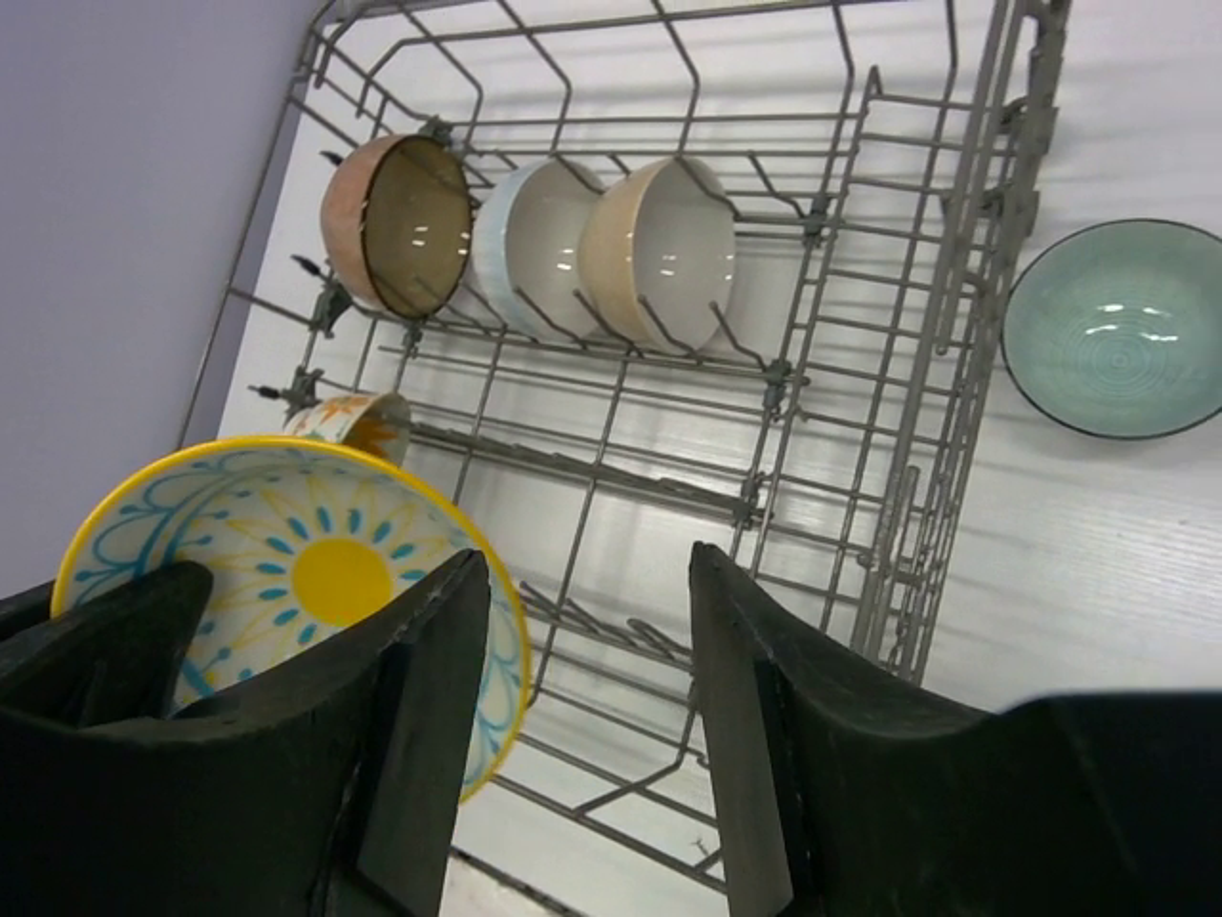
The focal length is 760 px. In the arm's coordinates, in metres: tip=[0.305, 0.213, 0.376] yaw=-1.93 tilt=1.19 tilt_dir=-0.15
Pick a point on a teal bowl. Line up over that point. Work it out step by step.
Teal bowl: pixel (1117, 325)
Spot straight below the gripper: (871, 628)
Error right in the picture ≈ 0.145 m
Error up in the picture ≈ 0.149 m
Picture right, in the arm's axes = (cos(yaw), sin(yaw)) = (cos(-1.93), sin(-1.93)) = (-0.352, -0.936)
Picture up, in the arm's axes = (-sin(yaw), cos(yaw)) = (0.936, -0.352)
Move = error right × picture right + error up × picture up = 0.145 × (-0.352, -0.936) + 0.149 × (0.936, -0.352) = (0.088, -0.188) m
New position = tip + move = (0.305, 0.213) + (0.088, -0.188) = (0.393, 0.025) m
Distance to move = √(0.088² + (-0.188)²) = 0.208 m
Lined up to begin with (within 0.02 m)? 0.208 ≥ 0.02, so no
